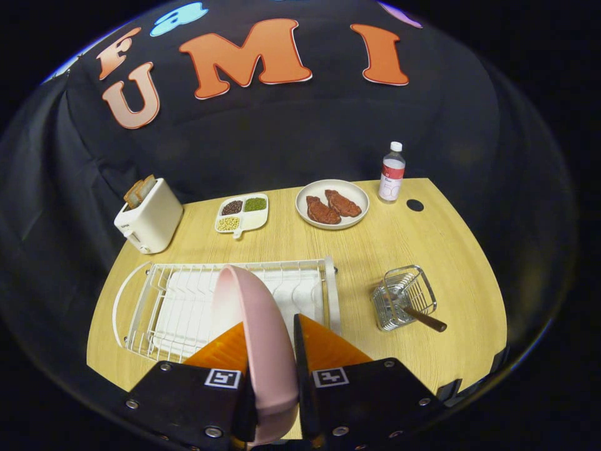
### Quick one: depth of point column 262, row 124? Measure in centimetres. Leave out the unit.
53.1

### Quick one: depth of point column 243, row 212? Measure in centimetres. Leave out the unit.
54.8

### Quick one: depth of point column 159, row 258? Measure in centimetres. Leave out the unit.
45.8

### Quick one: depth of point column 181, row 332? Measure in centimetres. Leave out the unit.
30.2

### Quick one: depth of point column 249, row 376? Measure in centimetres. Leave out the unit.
6.4

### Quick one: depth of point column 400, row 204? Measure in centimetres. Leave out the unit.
52.7

